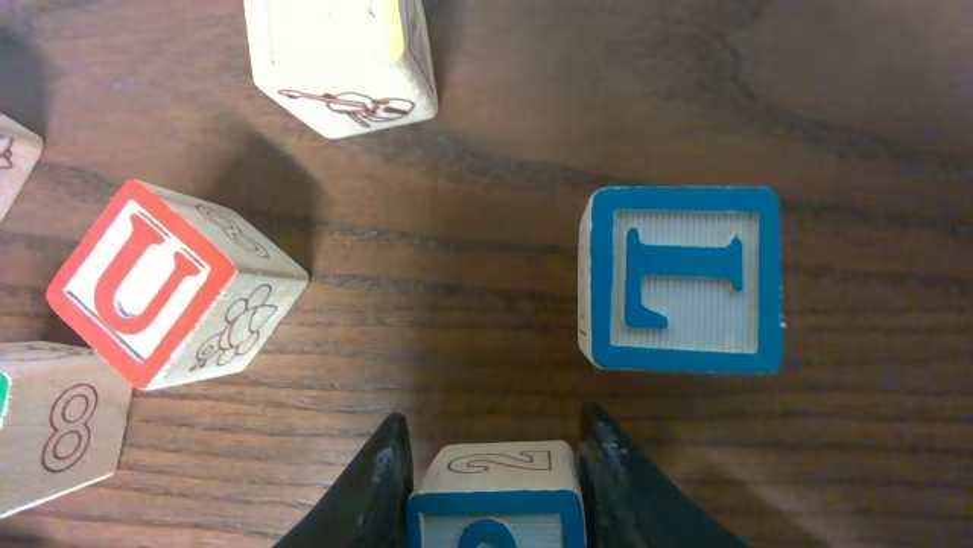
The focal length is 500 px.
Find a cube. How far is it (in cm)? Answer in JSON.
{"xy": [494, 500], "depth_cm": 7.5}
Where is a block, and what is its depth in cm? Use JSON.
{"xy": [177, 288], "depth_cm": 9.2}
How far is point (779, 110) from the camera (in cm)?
11.0
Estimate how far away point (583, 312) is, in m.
0.092
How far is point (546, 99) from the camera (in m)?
0.117
